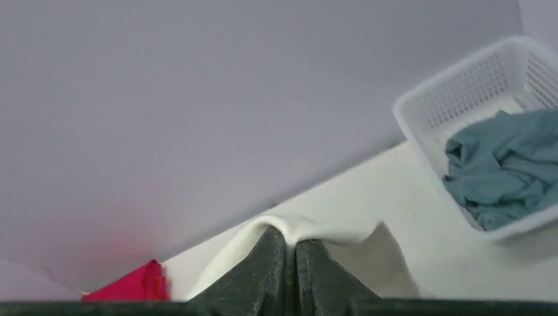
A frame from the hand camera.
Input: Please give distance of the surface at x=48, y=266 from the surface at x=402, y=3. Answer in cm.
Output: 96.4cm
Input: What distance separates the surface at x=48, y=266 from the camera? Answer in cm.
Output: 98.5cm
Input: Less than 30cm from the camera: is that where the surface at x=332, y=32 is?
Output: No
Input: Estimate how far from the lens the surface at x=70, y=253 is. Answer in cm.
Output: 96.4cm
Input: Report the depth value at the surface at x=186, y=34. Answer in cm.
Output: 65.0cm
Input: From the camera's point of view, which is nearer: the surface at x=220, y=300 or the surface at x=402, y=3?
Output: The surface at x=220, y=300
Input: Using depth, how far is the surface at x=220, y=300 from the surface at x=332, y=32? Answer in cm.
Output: 65.6cm
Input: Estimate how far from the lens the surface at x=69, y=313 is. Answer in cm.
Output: 3.3cm
